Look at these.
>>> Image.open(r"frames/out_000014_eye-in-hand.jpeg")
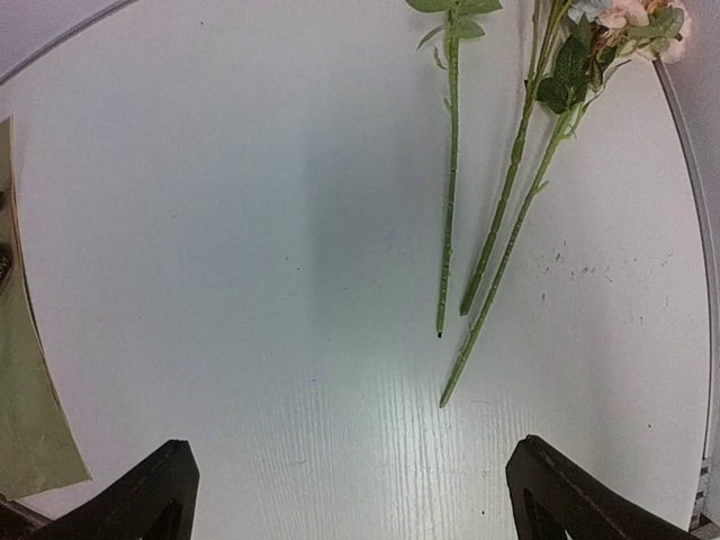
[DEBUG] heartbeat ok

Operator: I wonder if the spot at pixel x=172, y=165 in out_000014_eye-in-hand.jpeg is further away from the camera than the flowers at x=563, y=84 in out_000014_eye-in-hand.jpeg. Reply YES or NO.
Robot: YES.
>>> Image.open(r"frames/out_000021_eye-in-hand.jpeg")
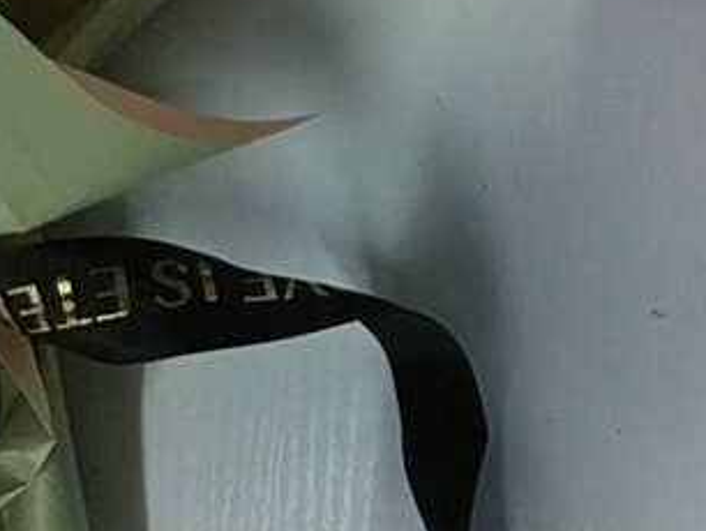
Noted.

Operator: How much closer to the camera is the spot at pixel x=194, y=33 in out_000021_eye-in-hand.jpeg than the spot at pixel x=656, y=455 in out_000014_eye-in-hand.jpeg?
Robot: 54 mm.
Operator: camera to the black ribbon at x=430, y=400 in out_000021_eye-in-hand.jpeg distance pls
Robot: ~163 mm.
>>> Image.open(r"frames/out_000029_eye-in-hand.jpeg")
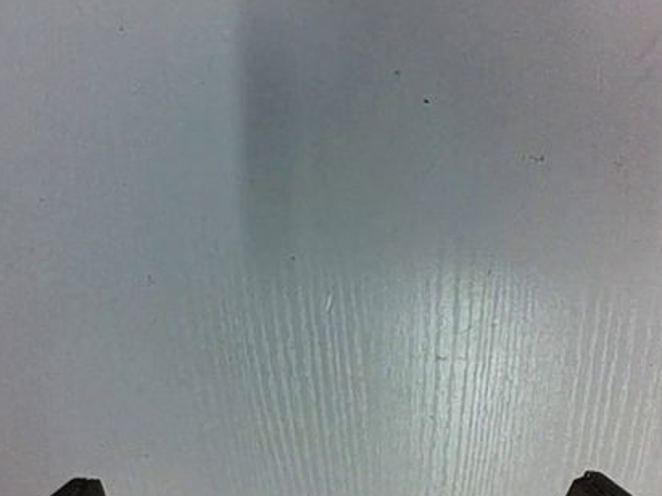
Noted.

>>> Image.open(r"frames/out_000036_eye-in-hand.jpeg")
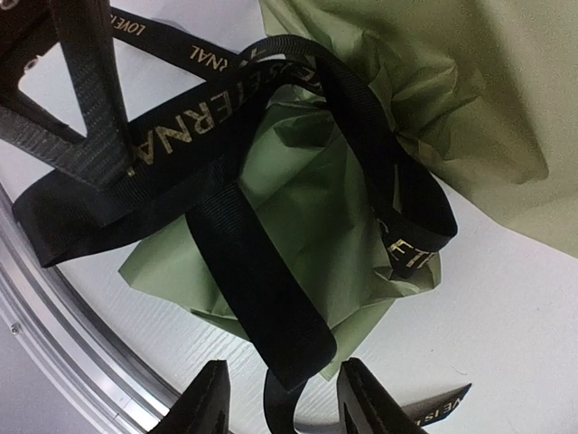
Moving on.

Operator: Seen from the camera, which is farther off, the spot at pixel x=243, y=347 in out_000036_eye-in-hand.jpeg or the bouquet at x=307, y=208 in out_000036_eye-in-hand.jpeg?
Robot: The spot at pixel x=243, y=347 in out_000036_eye-in-hand.jpeg.
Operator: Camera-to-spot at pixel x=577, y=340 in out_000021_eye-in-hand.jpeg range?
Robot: ~156 mm.
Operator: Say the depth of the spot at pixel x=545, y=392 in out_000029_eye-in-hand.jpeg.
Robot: ~189 mm.
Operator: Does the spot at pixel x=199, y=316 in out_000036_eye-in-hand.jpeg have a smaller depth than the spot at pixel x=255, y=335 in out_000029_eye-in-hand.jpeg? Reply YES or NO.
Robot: YES.
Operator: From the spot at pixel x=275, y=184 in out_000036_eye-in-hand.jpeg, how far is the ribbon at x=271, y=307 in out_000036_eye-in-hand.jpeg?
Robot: ~47 mm.
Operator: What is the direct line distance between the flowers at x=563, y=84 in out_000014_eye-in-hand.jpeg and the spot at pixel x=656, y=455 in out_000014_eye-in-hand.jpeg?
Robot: ~331 mm.
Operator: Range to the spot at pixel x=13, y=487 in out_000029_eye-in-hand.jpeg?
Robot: ~288 mm.
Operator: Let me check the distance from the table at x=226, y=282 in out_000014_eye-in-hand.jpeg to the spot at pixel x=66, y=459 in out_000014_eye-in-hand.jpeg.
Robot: ~327 mm.
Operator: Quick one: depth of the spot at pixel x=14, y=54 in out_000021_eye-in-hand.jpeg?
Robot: ~95 mm.
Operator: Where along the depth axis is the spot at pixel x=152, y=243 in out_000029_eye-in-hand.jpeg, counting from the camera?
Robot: ~215 mm.
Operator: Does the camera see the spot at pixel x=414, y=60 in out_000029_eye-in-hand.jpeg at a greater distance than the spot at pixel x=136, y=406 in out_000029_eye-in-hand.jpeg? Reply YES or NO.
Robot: NO.
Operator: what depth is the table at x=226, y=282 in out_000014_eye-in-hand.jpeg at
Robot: ~321 mm.
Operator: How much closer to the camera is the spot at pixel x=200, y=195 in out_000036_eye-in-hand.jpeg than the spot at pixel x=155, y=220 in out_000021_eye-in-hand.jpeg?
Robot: 87 mm.
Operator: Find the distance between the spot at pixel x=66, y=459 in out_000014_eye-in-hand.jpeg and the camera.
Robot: ~345 mm.
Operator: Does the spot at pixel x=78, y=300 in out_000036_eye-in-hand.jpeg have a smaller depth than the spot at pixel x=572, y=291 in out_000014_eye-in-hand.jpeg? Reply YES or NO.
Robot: YES.
